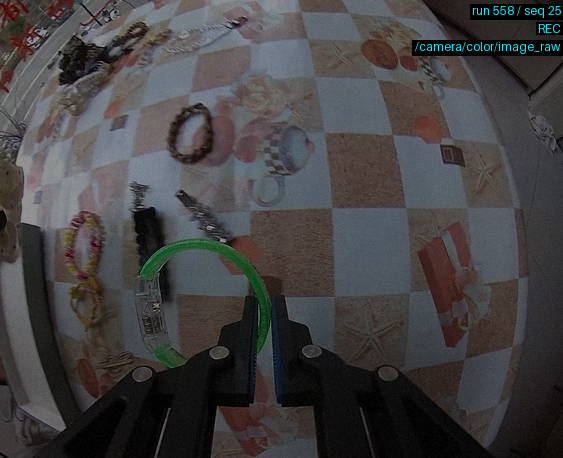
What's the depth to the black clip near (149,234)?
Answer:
20 centimetres
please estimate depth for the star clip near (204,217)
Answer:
20 centimetres
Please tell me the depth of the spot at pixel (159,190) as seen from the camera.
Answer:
21 centimetres
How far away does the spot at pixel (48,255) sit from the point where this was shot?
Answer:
21 centimetres
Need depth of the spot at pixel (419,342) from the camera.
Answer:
17 centimetres
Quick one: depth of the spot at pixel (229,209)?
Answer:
20 centimetres
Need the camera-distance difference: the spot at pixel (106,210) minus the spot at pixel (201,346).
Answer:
3 centimetres
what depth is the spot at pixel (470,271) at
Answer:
17 centimetres
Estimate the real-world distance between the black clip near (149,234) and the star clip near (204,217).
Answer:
5 centimetres
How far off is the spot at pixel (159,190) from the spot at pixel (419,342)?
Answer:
26 centimetres
